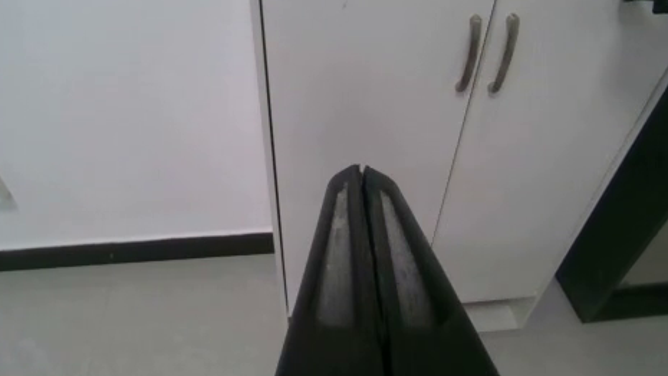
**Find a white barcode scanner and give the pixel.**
Not in the image

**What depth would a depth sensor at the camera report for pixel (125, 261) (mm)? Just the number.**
1144

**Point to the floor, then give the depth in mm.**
(124, 355), 995 mm

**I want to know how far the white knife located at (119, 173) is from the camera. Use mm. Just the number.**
White knife not found

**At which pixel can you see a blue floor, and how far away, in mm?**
Blue floor not found

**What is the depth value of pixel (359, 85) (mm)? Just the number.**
561

